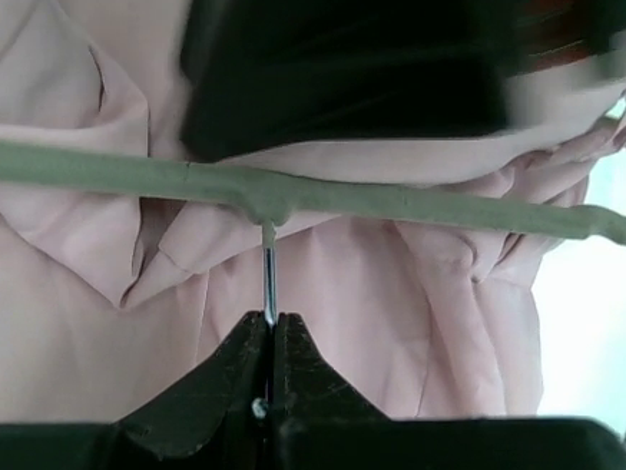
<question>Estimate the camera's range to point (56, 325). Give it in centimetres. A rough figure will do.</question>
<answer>18 cm</answer>
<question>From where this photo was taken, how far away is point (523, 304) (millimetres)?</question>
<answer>213 mm</answer>
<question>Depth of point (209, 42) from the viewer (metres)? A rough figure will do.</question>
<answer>0.11 m</answer>
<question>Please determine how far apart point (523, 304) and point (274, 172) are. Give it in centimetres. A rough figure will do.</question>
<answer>11 cm</answer>
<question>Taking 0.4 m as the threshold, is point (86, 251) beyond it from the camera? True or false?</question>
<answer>false</answer>
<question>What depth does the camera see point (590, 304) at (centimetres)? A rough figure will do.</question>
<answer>28 cm</answer>
